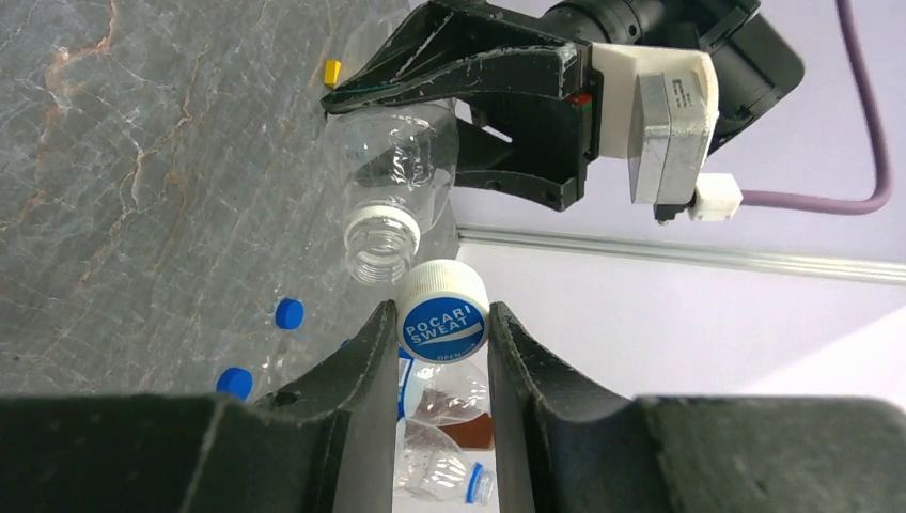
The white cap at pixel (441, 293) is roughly 2.6cm across.
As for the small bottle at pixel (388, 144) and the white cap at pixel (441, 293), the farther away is the small bottle.
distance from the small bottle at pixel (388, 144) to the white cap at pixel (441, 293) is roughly 9.1cm
